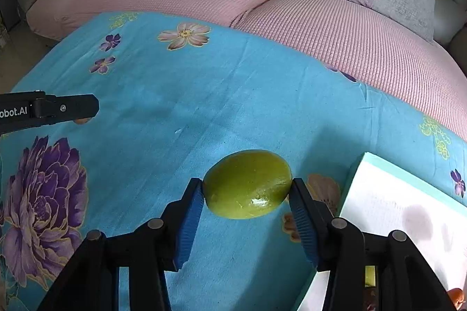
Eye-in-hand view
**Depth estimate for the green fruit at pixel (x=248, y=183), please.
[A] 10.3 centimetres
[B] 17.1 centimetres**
A

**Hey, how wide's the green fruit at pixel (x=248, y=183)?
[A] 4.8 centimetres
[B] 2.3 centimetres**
A

